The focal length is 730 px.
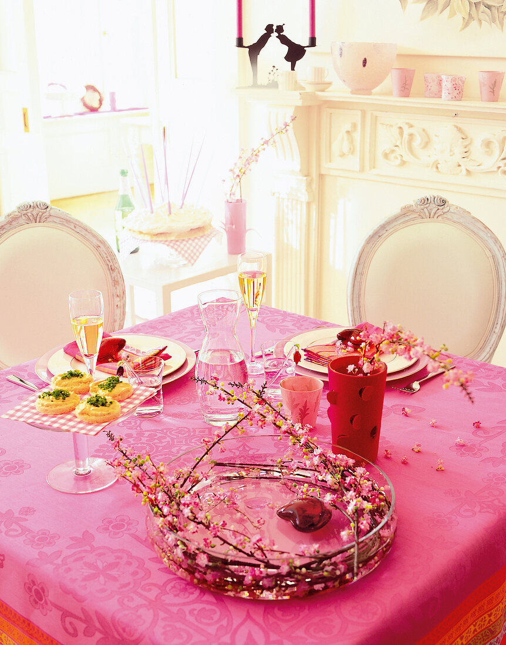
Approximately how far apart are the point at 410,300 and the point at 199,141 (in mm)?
1718

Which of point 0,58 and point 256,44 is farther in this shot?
point 0,58

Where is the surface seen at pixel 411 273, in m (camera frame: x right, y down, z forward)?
(0.41, -0.13, 1.90)

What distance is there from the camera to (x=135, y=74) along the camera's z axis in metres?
7.80

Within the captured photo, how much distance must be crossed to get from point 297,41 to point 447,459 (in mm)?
2182

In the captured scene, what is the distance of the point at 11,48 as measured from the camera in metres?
3.53

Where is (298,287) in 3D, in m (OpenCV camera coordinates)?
(0.19, -0.15, 3.13)

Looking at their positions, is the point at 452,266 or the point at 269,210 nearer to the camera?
the point at 452,266

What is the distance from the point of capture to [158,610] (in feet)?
2.60

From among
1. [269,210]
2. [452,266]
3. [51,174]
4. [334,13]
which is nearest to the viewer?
[452,266]

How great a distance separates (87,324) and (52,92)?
6481 millimetres

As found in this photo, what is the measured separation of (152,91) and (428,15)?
142 centimetres

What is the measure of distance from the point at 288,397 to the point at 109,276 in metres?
0.91

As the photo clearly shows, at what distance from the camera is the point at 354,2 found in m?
2.64

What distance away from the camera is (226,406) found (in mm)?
1230

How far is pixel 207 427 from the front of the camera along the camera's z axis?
4.02 feet

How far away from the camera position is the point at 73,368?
137cm

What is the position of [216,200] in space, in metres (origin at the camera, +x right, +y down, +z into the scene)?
(-0.16, -0.55, 3.30)

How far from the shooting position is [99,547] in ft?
2.97

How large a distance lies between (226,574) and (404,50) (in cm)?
222

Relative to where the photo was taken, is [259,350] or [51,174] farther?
[51,174]

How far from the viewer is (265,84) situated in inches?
117

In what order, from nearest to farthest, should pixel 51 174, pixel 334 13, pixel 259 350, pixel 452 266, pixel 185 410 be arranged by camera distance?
1. pixel 185 410
2. pixel 259 350
3. pixel 452 266
4. pixel 334 13
5. pixel 51 174
